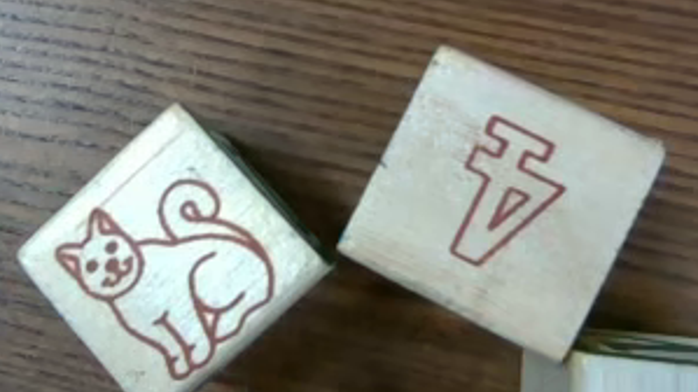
In camera coordinates, the cat cube at (176, 274) has a depth of 10cm.
Measured in 3D, the distance from the cat cube at (176, 274) to the letter cube at (503, 201) is 4cm.
The image puts the letter cube at (503, 201) at a depth of 10cm.
Between the spot at pixel (52, 278) and the spot at pixel (617, 47), the more distant from the lens is the spot at pixel (617, 47).
In this photo, of the spot at pixel (547, 115) and the spot at pixel (496, 344), the one closer to the camera is the spot at pixel (547, 115).
Between the spot at pixel (493, 369) and the spot at pixel (514, 187), the one that lies farther from the camera is the spot at pixel (493, 369).
From the spot at pixel (547, 115) to the spot at pixel (617, 47) it is 4cm.
